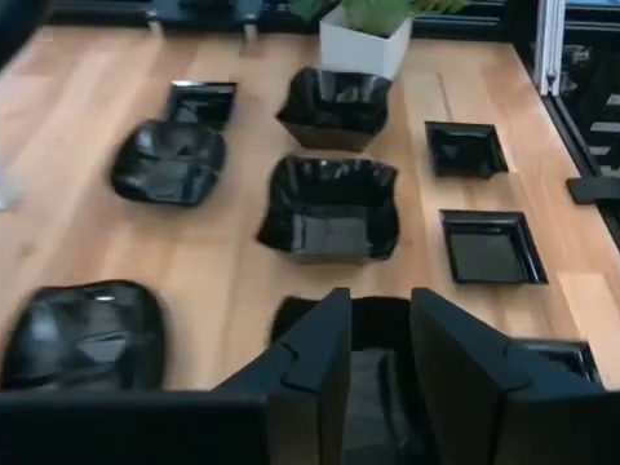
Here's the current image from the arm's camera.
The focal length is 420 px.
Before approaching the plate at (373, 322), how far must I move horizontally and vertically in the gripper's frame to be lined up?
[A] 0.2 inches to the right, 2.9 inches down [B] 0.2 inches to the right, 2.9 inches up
[A]
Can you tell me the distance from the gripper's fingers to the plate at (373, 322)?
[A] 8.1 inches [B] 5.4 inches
[B]
